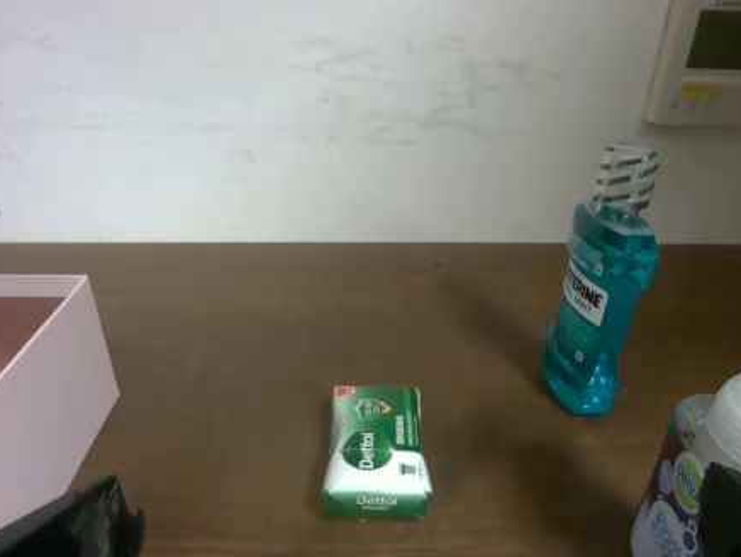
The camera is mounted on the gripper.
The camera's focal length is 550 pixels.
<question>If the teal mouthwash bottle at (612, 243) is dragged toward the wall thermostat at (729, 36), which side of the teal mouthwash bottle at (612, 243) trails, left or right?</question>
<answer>left</answer>
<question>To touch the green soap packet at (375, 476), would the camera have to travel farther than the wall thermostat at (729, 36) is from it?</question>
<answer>no</answer>
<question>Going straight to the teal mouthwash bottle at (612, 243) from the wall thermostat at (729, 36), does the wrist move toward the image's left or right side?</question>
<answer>left</answer>
